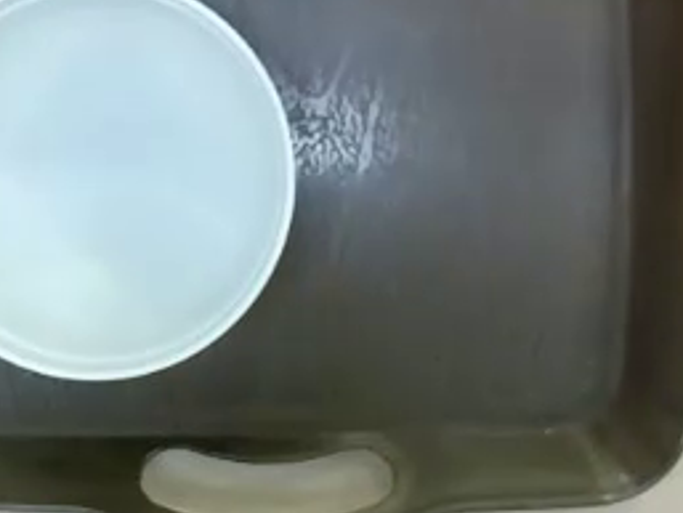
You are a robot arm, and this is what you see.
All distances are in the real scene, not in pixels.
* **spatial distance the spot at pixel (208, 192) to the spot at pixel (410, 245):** 69 millimeters
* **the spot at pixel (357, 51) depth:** 311 millimeters
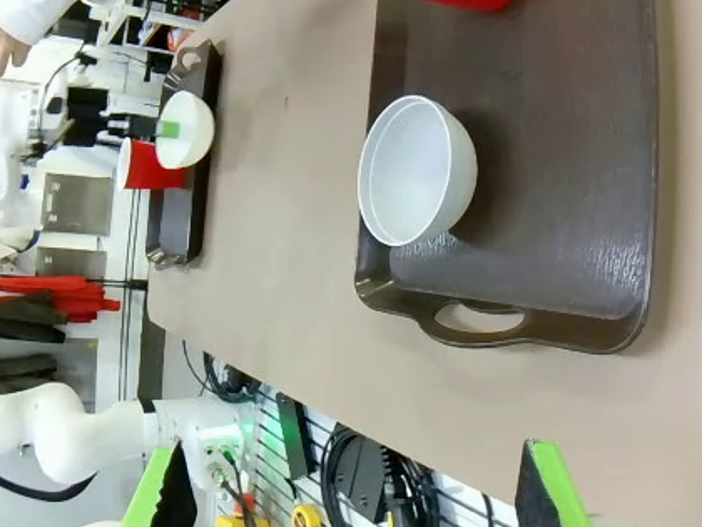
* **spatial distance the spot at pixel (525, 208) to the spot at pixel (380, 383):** 220 millimeters
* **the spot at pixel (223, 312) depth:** 881 millimeters
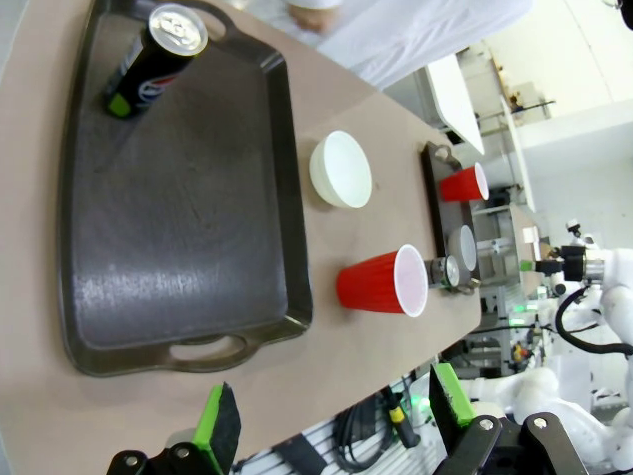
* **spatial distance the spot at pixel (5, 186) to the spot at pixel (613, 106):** 4467 millimeters
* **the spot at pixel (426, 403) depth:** 932 millimeters
